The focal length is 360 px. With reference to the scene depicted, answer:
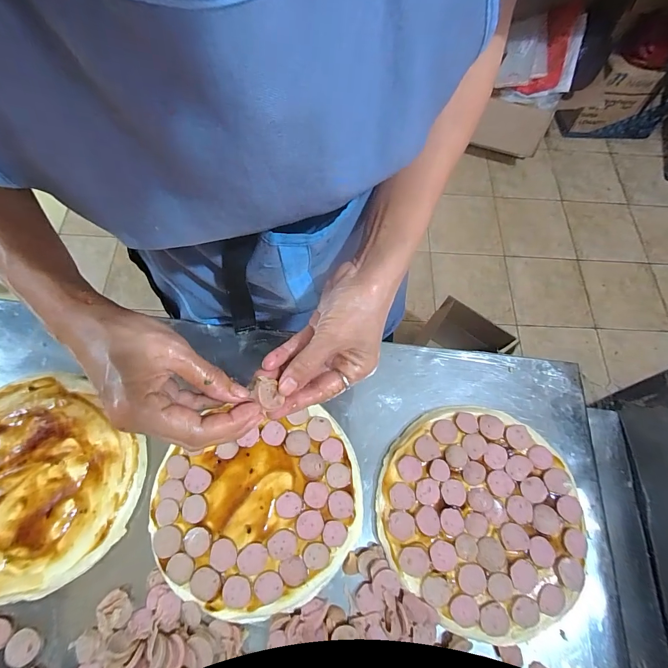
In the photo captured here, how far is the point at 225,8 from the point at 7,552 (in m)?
0.445

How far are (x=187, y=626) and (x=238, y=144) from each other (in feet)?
1.277

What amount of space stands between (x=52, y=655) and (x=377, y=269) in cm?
43.0

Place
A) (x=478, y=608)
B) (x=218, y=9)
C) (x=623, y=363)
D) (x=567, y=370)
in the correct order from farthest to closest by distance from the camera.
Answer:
(x=623, y=363)
(x=567, y=370)
(x=478, y=608)
(x=218, y=9)

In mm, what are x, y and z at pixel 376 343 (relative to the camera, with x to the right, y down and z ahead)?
(33, 7, 276)

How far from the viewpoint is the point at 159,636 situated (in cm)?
30.5

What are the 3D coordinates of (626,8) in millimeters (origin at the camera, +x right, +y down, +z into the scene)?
(1196, -1331, 1456)

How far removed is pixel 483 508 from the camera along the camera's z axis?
345mm

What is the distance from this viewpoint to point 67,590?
330mm

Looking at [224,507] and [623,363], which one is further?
[623,363]

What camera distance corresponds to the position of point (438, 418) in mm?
383

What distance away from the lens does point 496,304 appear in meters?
1.360

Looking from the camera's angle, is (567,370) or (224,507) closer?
(224,507)

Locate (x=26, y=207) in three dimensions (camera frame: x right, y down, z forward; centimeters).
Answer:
(-22.7, -9.4, 26.3)

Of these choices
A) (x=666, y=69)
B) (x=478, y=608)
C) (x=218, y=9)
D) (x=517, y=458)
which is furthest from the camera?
(x=666, y=69)

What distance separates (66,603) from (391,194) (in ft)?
1.515

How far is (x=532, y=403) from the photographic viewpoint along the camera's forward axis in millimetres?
409

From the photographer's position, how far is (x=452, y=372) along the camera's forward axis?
421 mm

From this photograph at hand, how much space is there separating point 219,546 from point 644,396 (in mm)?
459

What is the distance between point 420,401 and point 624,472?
24.9 centimetres

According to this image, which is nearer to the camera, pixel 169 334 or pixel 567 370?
pixel 169 334

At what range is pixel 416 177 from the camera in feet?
0.912

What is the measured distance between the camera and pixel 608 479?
0.390m
